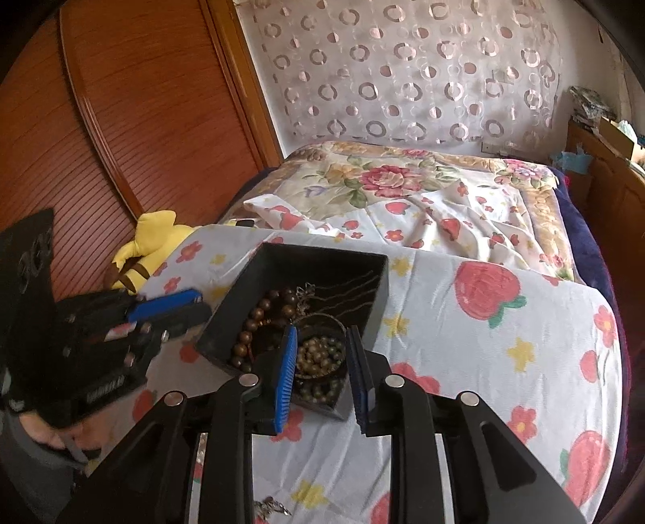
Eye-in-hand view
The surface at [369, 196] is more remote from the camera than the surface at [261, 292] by 611 mm.
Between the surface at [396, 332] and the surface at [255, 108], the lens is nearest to the surface at [396, 332].
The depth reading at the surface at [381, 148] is 1155 mm.
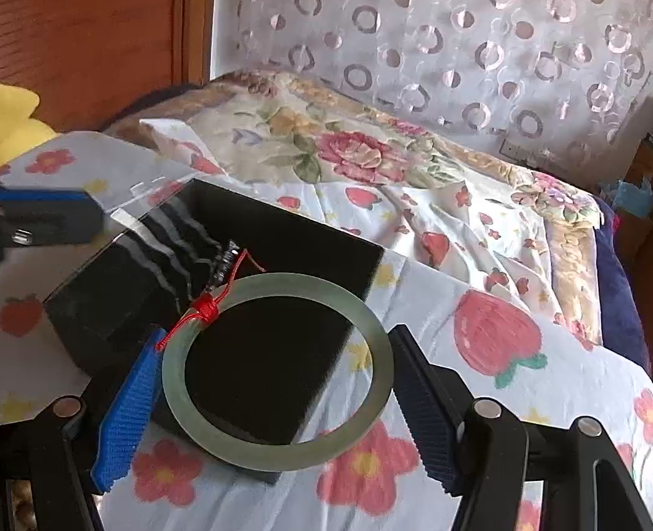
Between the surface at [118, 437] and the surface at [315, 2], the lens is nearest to the surface at [118, 437].
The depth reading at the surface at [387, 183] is 914 mm.
